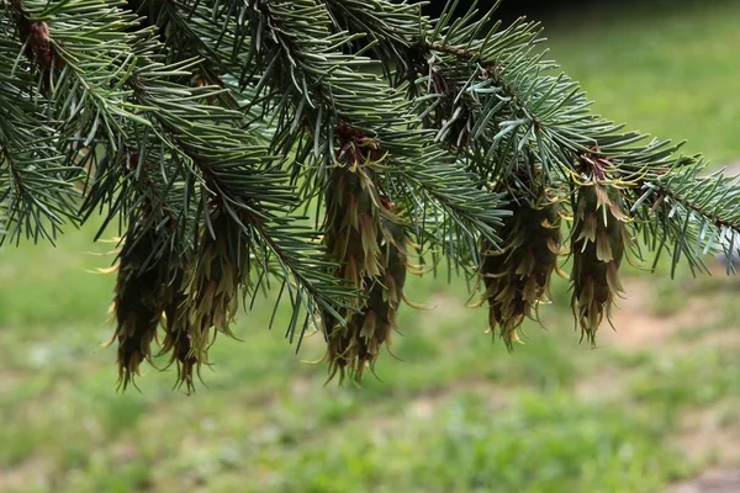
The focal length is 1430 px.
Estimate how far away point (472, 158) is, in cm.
65.6
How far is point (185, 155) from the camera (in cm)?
58.8
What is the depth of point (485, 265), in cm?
67.0
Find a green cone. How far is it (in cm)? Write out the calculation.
Location: (597, 254)
Edge pixels: (591, 343), (601, 183)
Apparent size = √((601 − 591)² + (343 − 183)²) = 160 px
Physical size ≈ 7.0 cm
Distance from the camera = focal length × physical size / apparent size = 1430 × 7.0 / 160 = 62.6 cm
